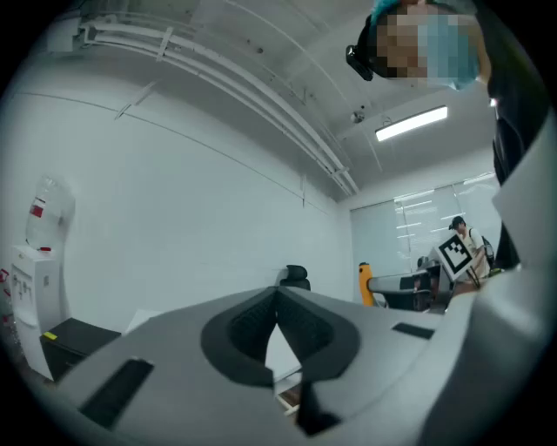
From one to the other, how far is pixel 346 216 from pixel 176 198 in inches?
118.25

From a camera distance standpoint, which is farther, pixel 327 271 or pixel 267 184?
pixel 327 271

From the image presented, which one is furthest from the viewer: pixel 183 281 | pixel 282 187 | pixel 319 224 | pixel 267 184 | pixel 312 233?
pixel 319 224

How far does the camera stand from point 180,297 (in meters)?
0.766

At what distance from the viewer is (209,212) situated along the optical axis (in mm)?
1060

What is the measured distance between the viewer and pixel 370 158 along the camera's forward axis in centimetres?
262.8

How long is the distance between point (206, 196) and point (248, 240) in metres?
0.571

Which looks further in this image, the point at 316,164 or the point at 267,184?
the point at 316,164

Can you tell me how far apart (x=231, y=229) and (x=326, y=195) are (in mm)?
2226

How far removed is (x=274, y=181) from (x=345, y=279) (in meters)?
2.317

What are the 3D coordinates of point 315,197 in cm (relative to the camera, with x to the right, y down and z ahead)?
(68.4, -47.6, 234.9)

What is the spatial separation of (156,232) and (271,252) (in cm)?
108.3

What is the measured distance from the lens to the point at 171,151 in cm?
88.5

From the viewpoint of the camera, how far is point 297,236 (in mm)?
1780

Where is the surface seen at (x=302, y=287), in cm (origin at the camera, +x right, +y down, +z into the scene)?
(28.7, 76.6, 146.6)

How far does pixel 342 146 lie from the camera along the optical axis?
2647 mm

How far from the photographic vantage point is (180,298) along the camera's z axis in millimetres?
764

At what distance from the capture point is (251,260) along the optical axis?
1252 millimetres

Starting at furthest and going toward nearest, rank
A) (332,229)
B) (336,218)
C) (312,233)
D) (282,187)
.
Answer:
1. (336,218)
2. (332,229)
3. (312,233)
4. (282,187)

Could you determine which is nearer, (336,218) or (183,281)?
(183,281)

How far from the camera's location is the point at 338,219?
9.405 feet

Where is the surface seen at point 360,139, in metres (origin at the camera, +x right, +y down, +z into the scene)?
(1.813, -1.837, 2.330)

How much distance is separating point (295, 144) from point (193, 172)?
200.0cm
